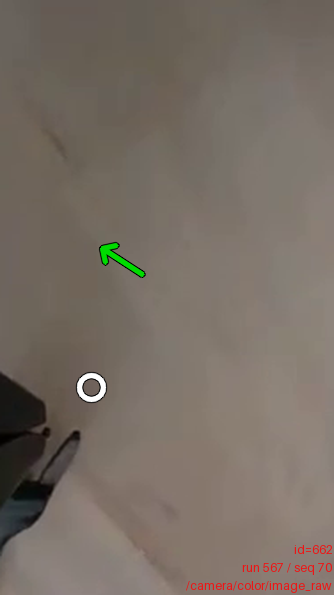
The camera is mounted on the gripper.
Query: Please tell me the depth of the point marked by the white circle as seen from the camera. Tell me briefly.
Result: Depth: 140 mm.
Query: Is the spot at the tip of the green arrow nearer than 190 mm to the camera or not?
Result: Yes
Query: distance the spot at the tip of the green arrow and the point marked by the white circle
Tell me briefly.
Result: About 38 mm.
